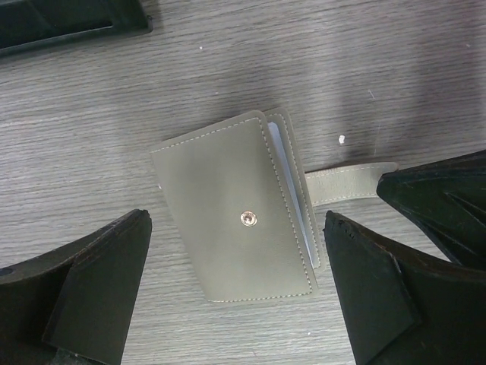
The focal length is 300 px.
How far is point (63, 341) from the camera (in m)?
0.08
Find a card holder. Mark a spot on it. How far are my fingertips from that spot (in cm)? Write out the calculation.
Where the fingertips would meet: pixel (237, 220), depth ≈ 14.9 cm
Card holder: pixel (231, 178), depth ≈ 15.6 cm
Forward = object depth - fingertip depth = 15.6 - 14.9 = 0.7 cm
Right of the fingertips ≈ -0.3 cm
Down from the fingertips ≈ -2.1 cm
Total distance = sqrt(forward^2 + right^2 + down^2) = sqrt(0.7^2 + (-0.3)^2 + (-2.1)^2) = 2.2 cm
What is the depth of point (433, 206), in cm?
13.3
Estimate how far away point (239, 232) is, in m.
0.17
